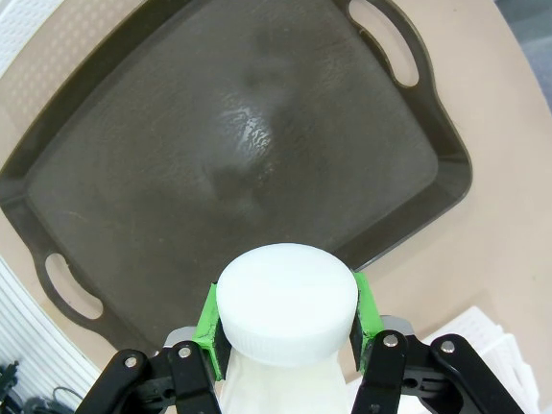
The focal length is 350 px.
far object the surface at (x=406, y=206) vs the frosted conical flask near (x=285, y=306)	the surface at (x=406, y=206)
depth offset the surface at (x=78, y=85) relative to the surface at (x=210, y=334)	154 millimetres
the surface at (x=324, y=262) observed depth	128 millimetres
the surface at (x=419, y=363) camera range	90 millimetres
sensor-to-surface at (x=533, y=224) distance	295 millimetres
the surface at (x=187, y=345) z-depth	102 millimetres
